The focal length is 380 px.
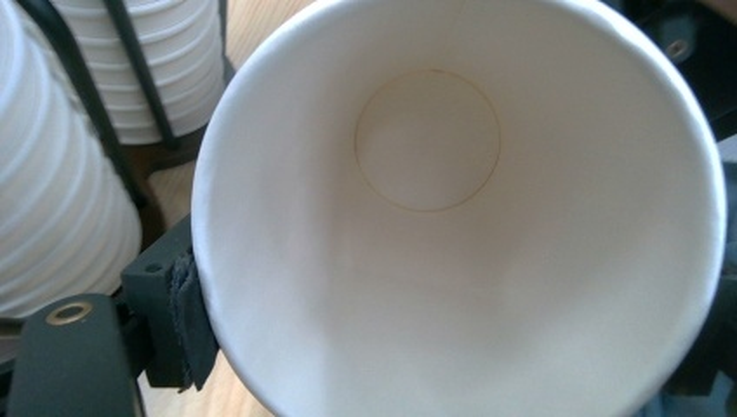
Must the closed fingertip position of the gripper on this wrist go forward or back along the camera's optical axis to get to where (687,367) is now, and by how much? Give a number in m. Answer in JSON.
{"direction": "back", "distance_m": 0.054}

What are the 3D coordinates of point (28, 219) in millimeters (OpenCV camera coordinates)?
(-93, 3, 103)

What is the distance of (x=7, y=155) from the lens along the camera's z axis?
88 millimetres

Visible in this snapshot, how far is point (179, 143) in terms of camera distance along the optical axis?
0.685 feet

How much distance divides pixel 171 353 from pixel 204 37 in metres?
0.161

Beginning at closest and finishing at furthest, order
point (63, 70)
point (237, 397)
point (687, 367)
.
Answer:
point (687, 367)
point (63, 70)
point (237, 397)

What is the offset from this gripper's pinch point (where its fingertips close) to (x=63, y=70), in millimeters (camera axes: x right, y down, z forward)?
(-101, -43, 0)

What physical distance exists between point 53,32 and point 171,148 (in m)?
0.107

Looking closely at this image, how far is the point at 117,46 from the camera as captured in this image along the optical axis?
0.144 m

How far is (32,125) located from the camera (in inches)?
3.74

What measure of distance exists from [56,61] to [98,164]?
3.9 cm

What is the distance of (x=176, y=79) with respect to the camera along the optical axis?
175mm

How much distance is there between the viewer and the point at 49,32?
0.102m

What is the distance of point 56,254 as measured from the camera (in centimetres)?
12.2

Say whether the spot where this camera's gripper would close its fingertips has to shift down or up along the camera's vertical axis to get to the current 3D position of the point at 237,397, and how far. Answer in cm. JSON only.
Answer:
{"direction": "down", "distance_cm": 8.9}

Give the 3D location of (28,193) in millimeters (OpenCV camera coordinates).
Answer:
(-90, -4, 99)

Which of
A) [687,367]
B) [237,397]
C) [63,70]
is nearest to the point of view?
[687,367]

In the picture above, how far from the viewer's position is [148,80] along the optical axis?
159mm

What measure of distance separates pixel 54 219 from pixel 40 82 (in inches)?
1.58

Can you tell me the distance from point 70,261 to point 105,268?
0.024m

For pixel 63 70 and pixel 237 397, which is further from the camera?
pixel 237 397

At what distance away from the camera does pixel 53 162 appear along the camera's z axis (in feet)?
0.347

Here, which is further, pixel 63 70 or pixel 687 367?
pixel 63 70

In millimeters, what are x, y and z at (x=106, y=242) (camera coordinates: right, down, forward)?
(-104, 13, 149)
